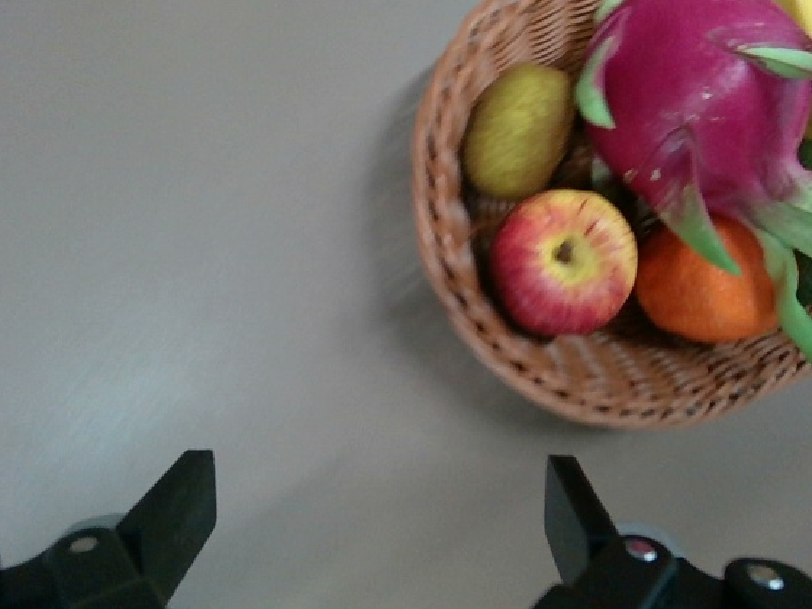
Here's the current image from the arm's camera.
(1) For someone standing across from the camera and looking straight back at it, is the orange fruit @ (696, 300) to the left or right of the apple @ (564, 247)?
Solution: Left
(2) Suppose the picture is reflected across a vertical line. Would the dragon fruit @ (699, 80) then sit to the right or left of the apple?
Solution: Left
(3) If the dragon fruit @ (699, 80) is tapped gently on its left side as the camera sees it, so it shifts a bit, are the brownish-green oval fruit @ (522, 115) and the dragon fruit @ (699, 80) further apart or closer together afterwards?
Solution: Further apart
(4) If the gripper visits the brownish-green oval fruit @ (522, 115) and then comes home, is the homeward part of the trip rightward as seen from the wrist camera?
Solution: No
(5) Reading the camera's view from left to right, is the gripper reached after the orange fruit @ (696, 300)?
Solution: No
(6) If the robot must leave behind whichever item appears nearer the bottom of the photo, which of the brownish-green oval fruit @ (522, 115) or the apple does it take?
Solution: The brownish-green oval fruit
